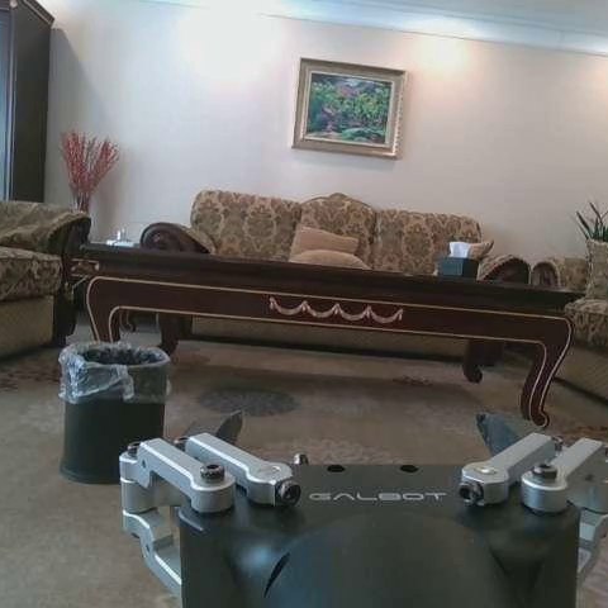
I'd like the distance from the camera to the trash bin located at 112,383.
=> Its depth is about 41.2 inches.
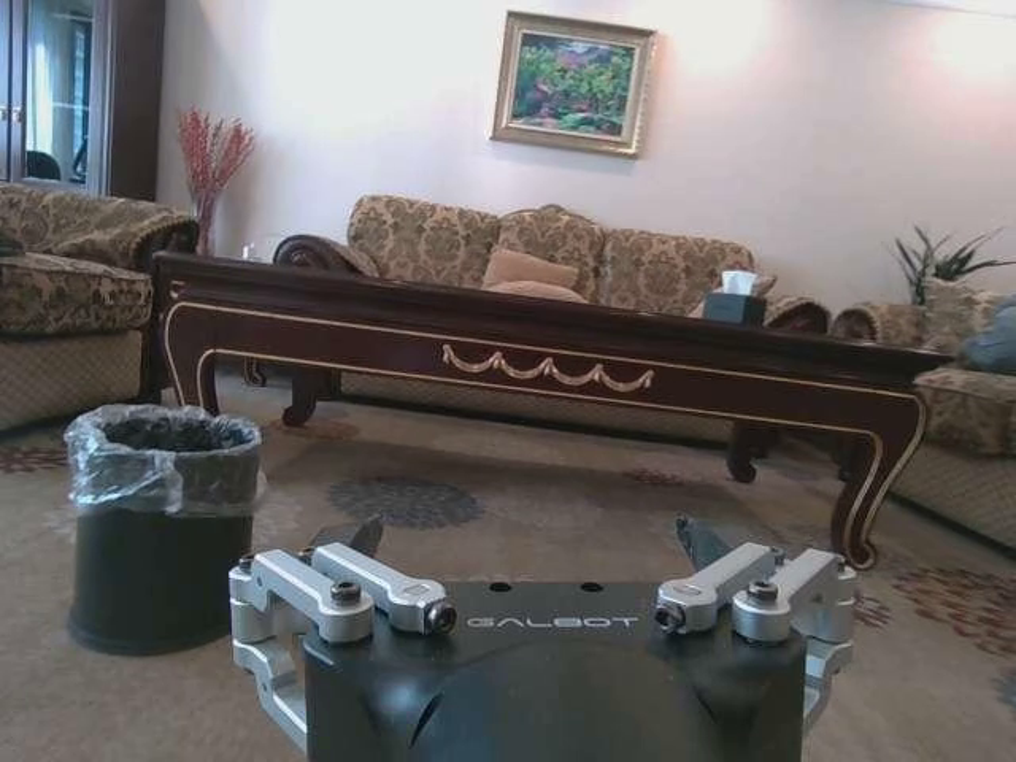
I'd like the distance from the camera to the trash bin located at 164,480.
=> Its depth is about 29.0 inches.
